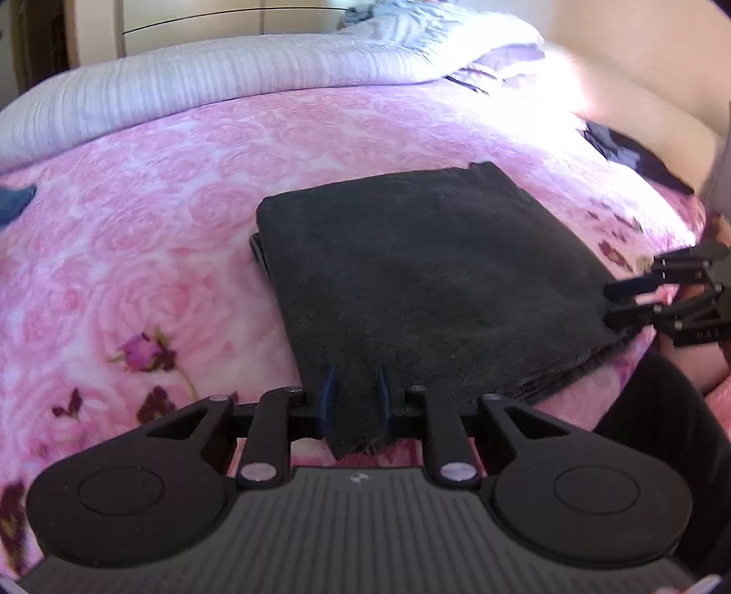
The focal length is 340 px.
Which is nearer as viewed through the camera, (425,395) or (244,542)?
(244,542)

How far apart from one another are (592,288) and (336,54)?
0.823m

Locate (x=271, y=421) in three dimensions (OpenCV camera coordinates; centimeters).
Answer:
(-2.5, 3.1, 8.4)

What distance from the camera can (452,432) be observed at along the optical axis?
79 mm

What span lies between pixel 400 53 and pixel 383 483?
42.23 inches

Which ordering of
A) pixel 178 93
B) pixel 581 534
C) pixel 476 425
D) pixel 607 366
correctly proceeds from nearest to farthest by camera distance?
1. pixel 581 534
2. pixel 476 425
3. pixel 607 366
4. pixel 178 93

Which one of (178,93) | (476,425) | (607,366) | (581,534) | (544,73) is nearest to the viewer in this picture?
(581,534)

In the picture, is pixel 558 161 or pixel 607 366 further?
pixel 558 161

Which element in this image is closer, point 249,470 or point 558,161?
point 249,470

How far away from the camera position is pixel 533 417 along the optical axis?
82mm

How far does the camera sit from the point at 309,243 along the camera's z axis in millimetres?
248

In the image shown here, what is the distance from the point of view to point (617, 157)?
2.325 feet

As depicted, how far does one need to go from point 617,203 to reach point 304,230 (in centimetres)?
60.4

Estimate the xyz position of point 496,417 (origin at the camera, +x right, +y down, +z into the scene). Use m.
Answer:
(0.035, 0.031, 0.082)

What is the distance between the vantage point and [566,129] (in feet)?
2.750

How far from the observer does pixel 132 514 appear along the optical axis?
1.64 inches

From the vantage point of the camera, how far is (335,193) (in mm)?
296

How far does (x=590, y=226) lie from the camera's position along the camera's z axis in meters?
0.413

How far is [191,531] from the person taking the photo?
0.042 m

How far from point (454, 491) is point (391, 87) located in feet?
3.312

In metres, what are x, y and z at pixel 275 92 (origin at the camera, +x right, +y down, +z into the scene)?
(-0.221, -0.522, 0.706)

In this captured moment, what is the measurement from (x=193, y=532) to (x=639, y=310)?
13.49 inches

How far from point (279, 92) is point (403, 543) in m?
0.893
